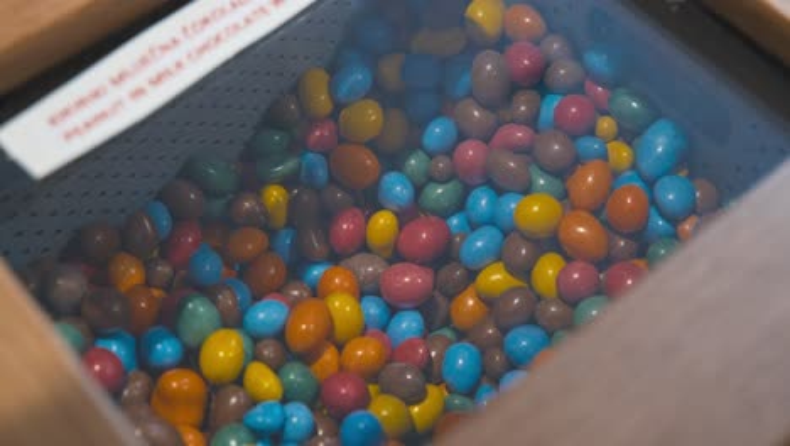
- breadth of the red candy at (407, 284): 13 millimetres
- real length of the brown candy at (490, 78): 17 millimetres
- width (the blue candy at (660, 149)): 13 millimetres
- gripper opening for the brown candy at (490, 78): 11 millimetres
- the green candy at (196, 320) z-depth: 408 millimetres
